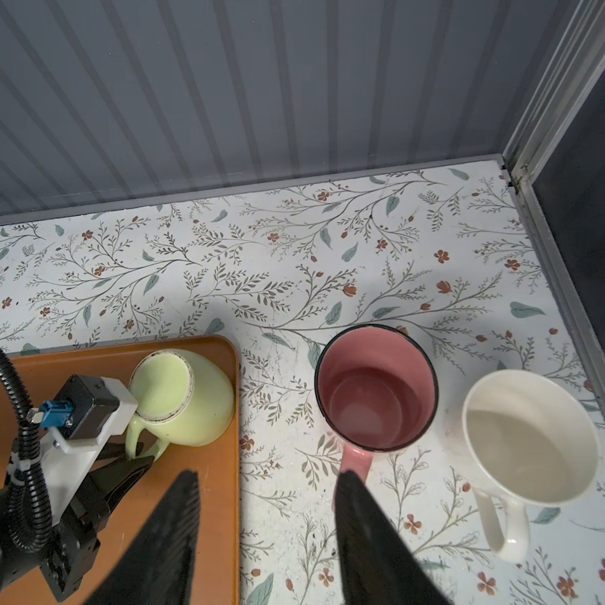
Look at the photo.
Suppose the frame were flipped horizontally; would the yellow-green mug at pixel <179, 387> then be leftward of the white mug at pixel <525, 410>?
no
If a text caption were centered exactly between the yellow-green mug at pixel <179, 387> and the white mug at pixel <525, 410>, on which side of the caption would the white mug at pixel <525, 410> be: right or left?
right
